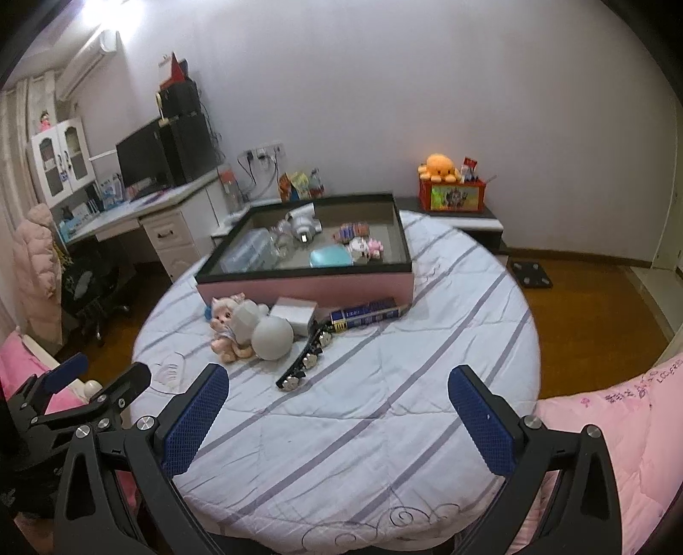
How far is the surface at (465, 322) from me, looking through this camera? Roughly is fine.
about 27 cm
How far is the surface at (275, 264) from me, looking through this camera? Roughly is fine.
about 41 cm
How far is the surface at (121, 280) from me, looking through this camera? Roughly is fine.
about 173 cm
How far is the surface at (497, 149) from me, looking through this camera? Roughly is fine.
about 109 cm
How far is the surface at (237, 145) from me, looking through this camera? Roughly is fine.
about 128 cm
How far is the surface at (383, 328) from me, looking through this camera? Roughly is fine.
about 28 cm
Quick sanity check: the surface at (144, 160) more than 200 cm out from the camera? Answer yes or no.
no
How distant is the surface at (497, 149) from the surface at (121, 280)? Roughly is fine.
about 291 cm
